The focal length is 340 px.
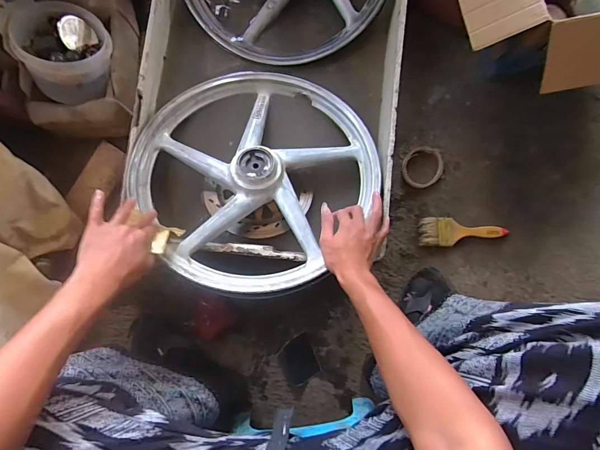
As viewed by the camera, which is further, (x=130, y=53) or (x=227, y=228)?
(x=130, y=53)

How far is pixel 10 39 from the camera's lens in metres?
0.557

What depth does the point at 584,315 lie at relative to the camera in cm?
32.0

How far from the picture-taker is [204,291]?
69.5cm

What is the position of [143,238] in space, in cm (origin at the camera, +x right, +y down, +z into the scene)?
(-22.6, 2.0, 48.8)

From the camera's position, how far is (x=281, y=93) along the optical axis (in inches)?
27.52

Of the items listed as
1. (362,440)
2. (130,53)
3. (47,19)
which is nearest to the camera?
(362,440)

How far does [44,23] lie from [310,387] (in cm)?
84.3

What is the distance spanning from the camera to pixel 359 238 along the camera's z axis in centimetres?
53.0

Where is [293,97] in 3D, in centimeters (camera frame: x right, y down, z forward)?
(-1.4, -26.2, 69.9)

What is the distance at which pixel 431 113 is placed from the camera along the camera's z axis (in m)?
0.743

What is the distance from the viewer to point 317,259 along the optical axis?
558 mm

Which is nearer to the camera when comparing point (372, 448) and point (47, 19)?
point (372, 448)

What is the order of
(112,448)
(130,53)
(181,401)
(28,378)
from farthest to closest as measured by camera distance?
(130,53) > (181,401) > (112,448) > (28,378)

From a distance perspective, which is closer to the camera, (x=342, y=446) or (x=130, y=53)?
(x=342, y=446)

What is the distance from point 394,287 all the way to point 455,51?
50.0 cm

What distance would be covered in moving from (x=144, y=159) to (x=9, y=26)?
0.289 metres

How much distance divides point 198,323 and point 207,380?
111 millimetres

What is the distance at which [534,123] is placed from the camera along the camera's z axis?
71.9cm

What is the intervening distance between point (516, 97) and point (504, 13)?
0.592ft

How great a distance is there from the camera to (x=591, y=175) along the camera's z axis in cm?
72.9

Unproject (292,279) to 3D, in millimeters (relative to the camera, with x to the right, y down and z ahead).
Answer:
(-12, 87, 540)

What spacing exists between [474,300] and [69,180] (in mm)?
811
